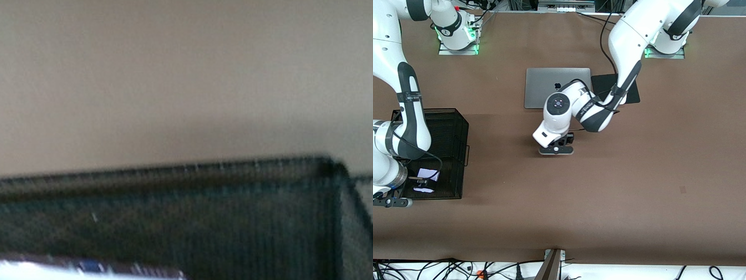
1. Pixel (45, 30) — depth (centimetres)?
approximately 23.2 cm
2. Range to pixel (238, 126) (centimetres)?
approximately 25.2 cm
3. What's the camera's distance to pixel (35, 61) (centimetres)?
approximately 23.2 cm
